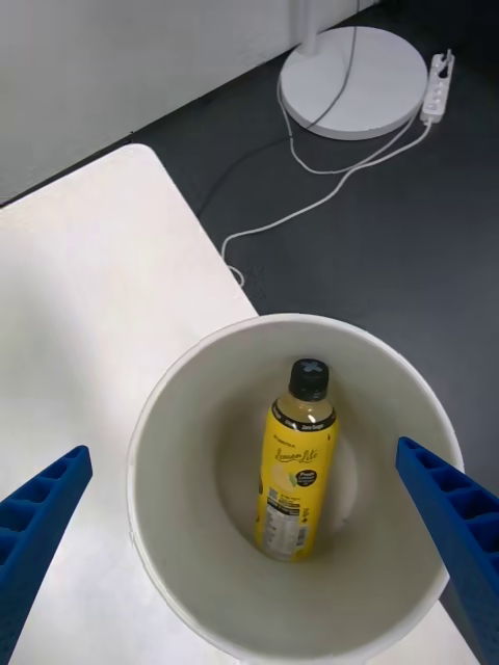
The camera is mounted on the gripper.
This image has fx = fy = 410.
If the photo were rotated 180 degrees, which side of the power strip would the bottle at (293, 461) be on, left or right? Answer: right
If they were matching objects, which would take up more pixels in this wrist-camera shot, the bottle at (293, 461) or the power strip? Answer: the bottle
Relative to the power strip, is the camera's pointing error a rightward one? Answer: no
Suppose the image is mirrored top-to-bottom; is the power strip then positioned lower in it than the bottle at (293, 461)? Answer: yes
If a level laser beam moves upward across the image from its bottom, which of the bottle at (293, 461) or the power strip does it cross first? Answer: the bottle
